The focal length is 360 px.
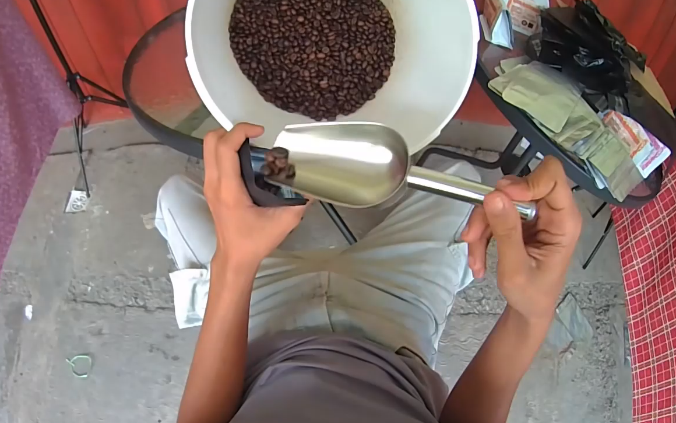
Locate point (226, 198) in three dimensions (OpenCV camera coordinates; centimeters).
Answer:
(-9.1, -1.1, 28.3)

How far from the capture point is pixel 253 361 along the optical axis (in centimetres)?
37.9

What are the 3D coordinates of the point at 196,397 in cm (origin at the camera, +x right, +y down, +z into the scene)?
(-14.1, 19.3, 31.4)

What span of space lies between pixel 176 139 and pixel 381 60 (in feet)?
0.948

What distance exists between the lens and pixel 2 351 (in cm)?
76.4

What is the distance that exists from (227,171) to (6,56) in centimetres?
96.8

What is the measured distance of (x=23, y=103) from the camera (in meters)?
0.740

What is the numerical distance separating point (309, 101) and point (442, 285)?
339 millimetres

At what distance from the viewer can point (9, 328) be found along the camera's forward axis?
2.688ft

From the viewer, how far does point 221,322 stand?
0.321 meters

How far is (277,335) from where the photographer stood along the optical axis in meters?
0.397

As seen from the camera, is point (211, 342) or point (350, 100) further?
point (350, 100)

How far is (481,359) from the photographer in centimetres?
29.9

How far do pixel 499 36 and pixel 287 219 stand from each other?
0.650 metres

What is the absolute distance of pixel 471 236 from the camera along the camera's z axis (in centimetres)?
22.3

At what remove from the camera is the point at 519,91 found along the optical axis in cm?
54.6

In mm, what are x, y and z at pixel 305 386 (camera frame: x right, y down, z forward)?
(-28, 174, 329)

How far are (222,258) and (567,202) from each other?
285mm

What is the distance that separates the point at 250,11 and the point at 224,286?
331 mm
